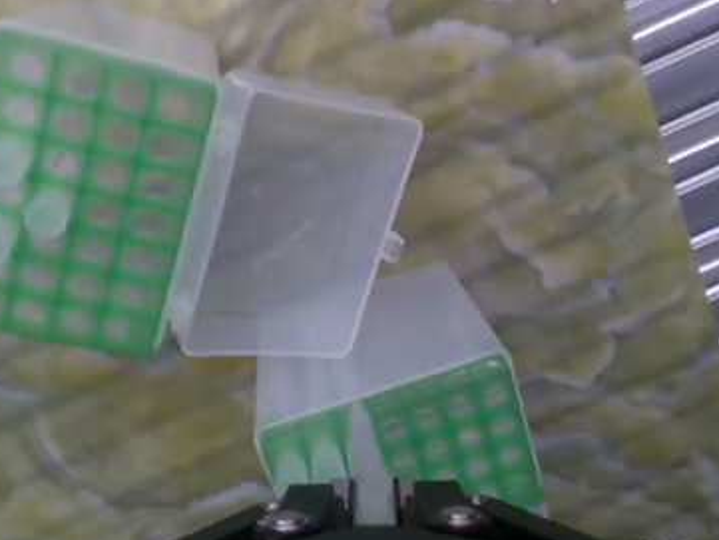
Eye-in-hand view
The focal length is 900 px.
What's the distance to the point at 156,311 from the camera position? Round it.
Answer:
Around 38 centimetres
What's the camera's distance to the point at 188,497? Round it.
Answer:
Around 58 centimetres
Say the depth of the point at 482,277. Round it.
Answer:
Around 54 centimetres
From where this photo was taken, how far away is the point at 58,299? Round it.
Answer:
Around 37 centimetres
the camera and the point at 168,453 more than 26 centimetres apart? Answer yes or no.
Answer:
Yes
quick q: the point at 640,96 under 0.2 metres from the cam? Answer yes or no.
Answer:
No
